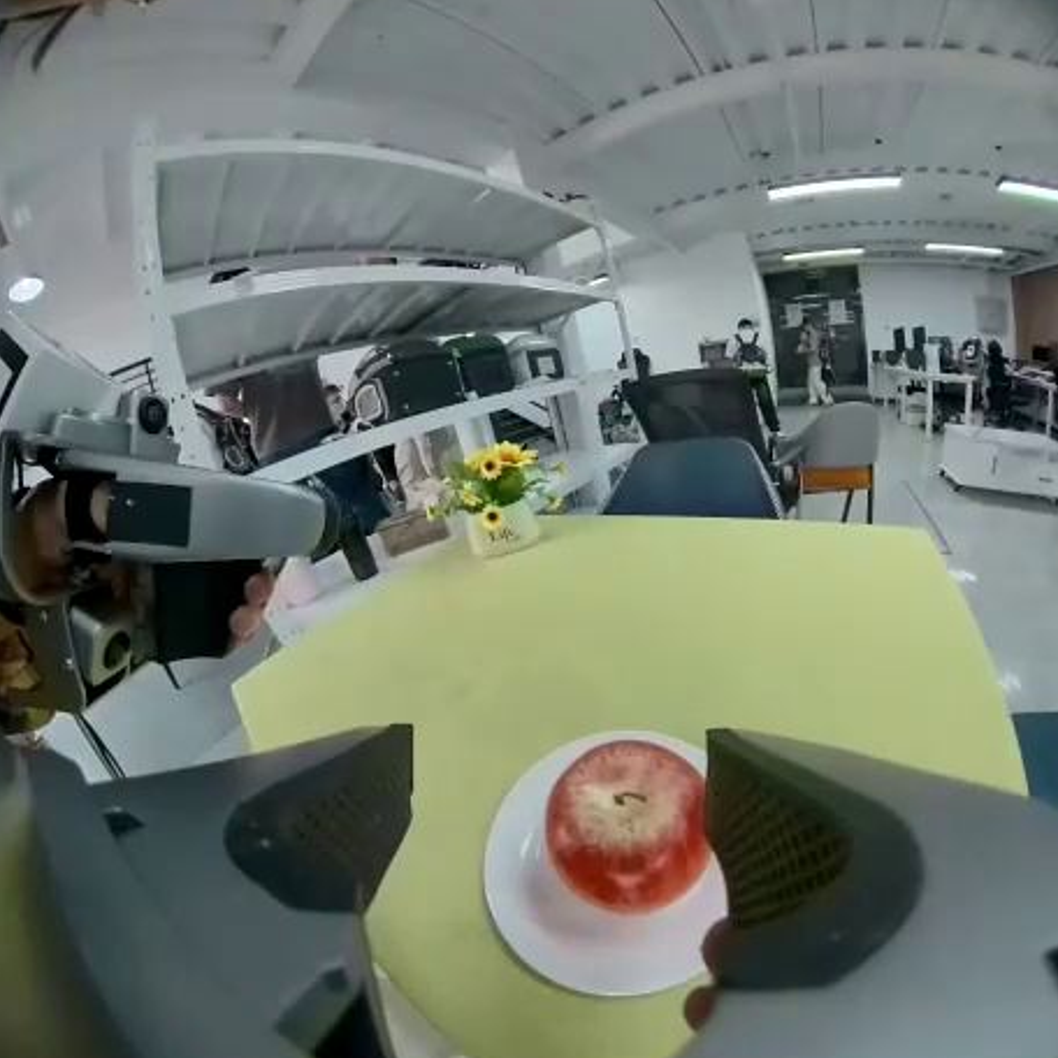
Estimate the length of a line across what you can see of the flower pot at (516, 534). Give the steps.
Physical size ≈ 11.9 cm
Edges: (468, 540), (538, 521)
Size in pixels = √((538 − 468)² + (540 − 521)²) = 73 px
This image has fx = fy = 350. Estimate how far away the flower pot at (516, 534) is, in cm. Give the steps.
Distance from the camera = focal length × physical size ÷ size in pixels = 350 × 11.9 ÷ 73 = 57.1 cm
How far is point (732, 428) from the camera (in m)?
0.98
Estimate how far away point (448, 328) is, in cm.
149.6
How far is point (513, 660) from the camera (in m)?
0.34
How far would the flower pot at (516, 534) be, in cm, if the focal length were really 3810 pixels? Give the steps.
Distance from the camera = focal length × physical size ÷ size in pixels = 3810 × 11.9 ÷ 73 = 621.1 cm
